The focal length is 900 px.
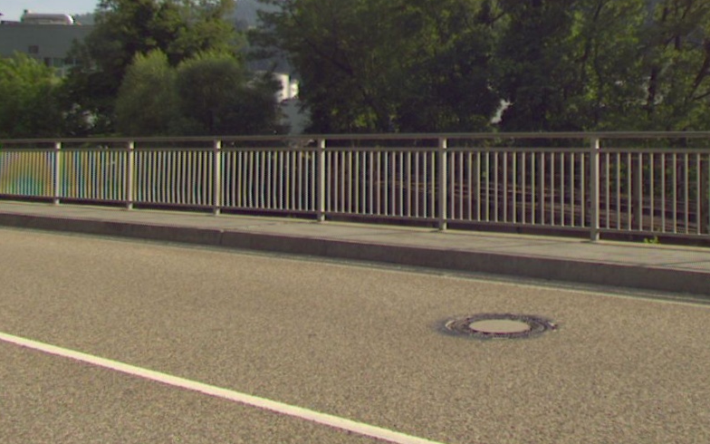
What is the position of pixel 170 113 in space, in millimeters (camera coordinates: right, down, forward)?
(-10076, -5836, 50267)

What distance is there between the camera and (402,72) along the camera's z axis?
1918 inches

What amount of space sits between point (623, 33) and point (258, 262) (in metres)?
34.2

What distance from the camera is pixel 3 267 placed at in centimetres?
1126

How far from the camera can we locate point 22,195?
59.0ft

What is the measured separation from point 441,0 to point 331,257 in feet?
116

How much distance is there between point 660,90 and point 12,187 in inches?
1285

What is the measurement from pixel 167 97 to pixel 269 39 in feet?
35.2

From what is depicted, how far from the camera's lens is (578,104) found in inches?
1444

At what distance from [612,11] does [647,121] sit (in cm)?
538

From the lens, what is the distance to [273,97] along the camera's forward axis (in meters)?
50.3

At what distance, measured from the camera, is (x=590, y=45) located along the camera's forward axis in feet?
137

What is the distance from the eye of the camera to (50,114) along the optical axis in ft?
198

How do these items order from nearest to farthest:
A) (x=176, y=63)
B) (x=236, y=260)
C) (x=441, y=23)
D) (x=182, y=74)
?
1. (x=236, y=260)
2. (x=441, y=23)
3. (x=182, y=74)
4. (x=176, y=63)

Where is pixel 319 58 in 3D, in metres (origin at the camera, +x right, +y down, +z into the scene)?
(-1.85, -8.28, 46.76)

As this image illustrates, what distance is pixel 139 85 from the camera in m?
54.2

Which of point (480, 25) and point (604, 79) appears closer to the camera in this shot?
point (604, 79)

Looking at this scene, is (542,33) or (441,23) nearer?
(542,33)

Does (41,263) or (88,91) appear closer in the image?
(41,263)

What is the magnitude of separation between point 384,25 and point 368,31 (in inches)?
258

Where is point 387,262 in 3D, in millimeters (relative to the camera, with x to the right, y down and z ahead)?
(367, 418, 10012)

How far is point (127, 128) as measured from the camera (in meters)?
53.7

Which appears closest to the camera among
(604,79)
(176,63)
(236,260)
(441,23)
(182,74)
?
(236,260)
